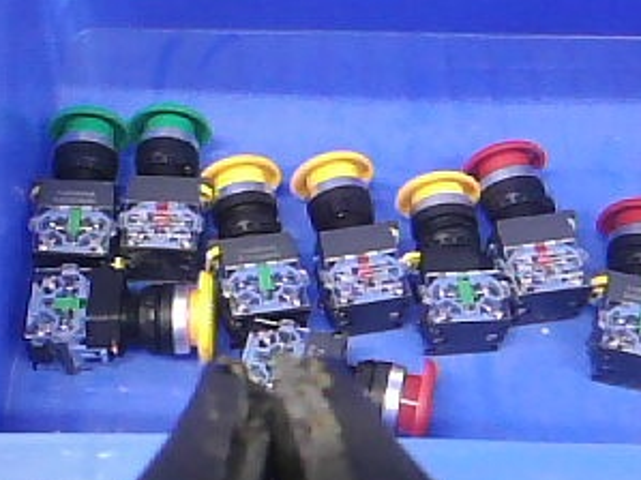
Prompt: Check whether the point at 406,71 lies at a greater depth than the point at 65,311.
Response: yep

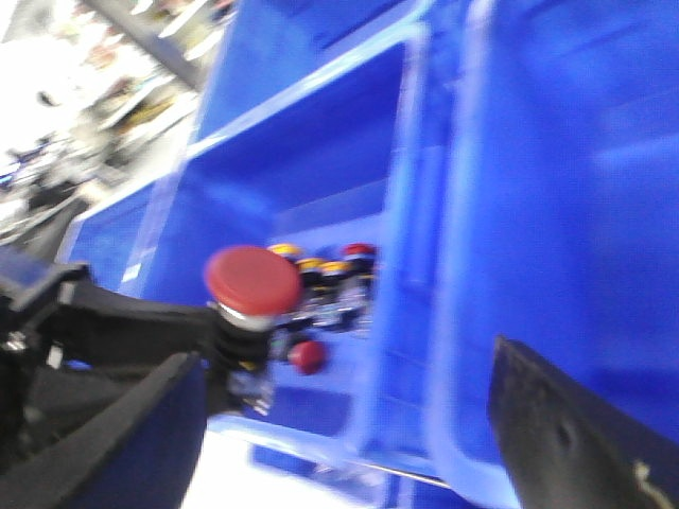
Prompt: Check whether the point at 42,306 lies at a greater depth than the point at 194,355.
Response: yep

